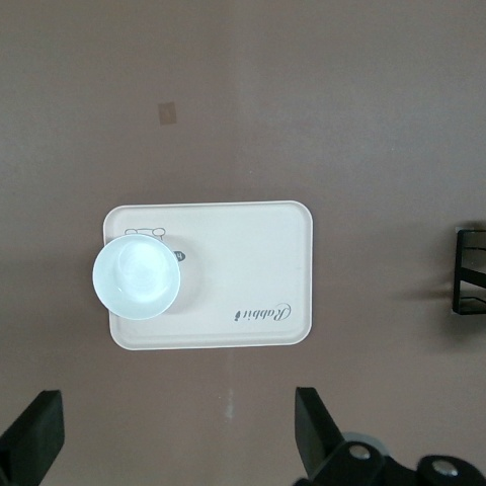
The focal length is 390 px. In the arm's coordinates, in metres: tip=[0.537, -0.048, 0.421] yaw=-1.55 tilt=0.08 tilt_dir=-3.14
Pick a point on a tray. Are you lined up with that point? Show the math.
Tray: pixel (244, 253)
Where the gripper would land: (199, 242)
Offset right in the picture ~ 0.068 m
Offset up in the picture ~ -0.017 m
Picture right, in the arm's axes = (cos(yaw), sin(yaw)) = (cos(-1.55), sin(-1.55)) = (0.021, -1.000)
Picture up, in the arm's axes = (-sin(yaw), cos(yaw)) = (1.000, 0.021)
Move = offset right * picture right + offset up * picture up = 0.068 * (0.021, -1.000) + (-0.017) * (1.000, 0.021) = (-0.016, -0.068) m
Goal = tip + move = (0.537, -0.048) + (-0.016, -0.068) = (0.521, -0.116) m
Length of the move = sqrt((-0.016)**2 + (-0.068)**2) = 0.070 m
Lined up (within 0.02 m)? 0.070 >= 0.02, so no
